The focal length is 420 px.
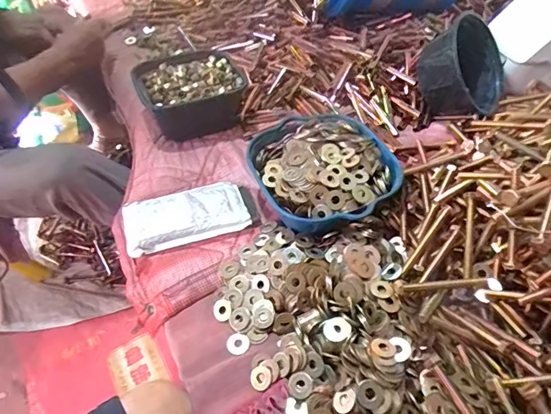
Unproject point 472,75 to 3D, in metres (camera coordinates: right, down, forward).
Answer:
(0.336, -0.224, 0.722)

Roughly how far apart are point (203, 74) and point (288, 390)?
498 millimetres

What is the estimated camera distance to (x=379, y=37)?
79.9 centimetres

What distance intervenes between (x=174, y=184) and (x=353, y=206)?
268 mm

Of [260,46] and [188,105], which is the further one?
[260,46]

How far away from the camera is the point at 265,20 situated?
0.92 metres

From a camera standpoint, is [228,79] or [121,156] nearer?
[228,79]

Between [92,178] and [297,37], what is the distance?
46.4 cm

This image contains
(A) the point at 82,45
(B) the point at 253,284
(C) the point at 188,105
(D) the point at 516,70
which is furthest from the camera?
(A) the point at 82,45

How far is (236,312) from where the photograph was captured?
0.50 m

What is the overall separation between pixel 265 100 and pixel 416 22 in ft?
1.12

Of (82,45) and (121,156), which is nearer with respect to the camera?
(82,45)

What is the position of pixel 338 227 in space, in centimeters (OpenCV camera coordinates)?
(8.3, 2.8, 56.0)

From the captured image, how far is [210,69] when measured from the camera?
2.322 feet

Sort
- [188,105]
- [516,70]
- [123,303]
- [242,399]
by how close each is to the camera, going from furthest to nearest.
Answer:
1. [123,303]
2. [516,70]
3. [188,105]
4. [242,399]

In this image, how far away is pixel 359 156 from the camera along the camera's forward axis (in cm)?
56.8

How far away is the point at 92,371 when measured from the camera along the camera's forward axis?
0.94m

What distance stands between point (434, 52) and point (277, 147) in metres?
0.32

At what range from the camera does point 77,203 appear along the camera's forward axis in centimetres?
76.5

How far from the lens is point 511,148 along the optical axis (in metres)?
0.55

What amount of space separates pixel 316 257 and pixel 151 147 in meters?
0.35

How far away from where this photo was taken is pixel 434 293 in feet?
1.55

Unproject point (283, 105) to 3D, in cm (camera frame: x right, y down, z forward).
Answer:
(1.3, -18.0, 75.0)
